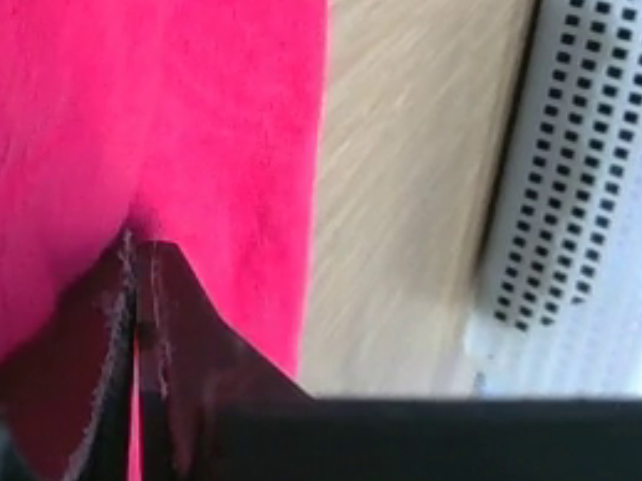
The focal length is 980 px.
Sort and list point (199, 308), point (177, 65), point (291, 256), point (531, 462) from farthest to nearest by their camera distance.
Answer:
1. point (291, 256)
2. point (177, 65)
3. point (199, 308)
4. point (531, 462)

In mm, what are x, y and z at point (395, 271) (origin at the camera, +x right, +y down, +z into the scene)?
(27, 11, 381)

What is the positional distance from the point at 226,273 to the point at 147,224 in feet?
0.101

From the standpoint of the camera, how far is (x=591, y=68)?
53.2 centimetres

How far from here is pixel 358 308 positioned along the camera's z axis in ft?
1.108

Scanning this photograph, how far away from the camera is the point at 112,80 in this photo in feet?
0.398

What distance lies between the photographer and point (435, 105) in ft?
1.190

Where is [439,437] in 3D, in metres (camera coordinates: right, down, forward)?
(0.004, 0.007, 0.036)

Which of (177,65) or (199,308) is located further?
(177,65)

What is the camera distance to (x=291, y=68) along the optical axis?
0.168m

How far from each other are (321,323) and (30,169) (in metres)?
0.190

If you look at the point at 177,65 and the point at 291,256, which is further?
the point at 291,256

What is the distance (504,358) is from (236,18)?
51.2cm

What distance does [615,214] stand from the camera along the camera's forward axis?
0.556 m

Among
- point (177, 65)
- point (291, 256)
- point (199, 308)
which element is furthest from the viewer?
point (291, 256)

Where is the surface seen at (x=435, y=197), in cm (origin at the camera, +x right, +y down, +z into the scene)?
(4.6, -1.9, 41.8)

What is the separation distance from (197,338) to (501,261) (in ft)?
1.719

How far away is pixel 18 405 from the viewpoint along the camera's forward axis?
81mm

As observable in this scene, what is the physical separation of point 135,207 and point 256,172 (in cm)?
3.6

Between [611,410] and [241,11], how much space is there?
4.87 inches

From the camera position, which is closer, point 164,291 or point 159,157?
point 164,291

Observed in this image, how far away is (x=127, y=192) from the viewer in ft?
0.431

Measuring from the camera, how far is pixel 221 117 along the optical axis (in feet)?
0.509
